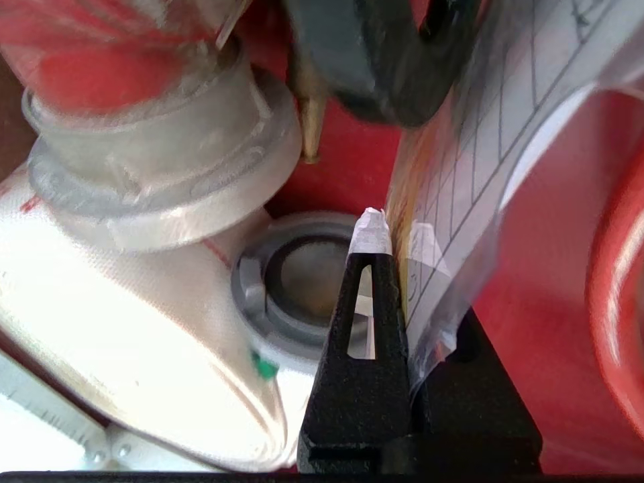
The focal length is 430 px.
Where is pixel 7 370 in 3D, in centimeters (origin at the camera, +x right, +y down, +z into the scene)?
(-21.5, 8.8, 31.4)

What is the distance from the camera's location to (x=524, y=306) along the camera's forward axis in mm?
283

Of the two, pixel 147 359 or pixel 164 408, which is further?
pixel 164 408

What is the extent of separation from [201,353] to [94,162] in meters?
0.12

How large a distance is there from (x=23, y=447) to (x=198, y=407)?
0.29 m

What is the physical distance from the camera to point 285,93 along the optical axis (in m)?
0.18

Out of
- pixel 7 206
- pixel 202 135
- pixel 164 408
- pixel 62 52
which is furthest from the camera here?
pixel 164 408

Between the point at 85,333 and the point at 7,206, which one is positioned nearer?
the point at 7,206

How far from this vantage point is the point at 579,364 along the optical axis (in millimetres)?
307

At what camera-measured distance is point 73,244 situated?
0.21 meters

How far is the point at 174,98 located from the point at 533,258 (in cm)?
21.1

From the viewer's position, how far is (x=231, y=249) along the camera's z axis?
25.2 centimetres

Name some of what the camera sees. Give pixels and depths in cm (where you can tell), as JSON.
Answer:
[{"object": "grey coupling", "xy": [300, 274], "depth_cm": 24.9}, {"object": "inspection card", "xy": [494, 141]}]

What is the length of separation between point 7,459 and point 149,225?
0.47 m

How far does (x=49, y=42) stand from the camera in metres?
0.12

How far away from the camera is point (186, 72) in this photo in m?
0.14

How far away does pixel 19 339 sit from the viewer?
31.5cm

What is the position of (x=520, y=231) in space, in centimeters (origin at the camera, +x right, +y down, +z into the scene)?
(11.3, -0.6, 24.0)
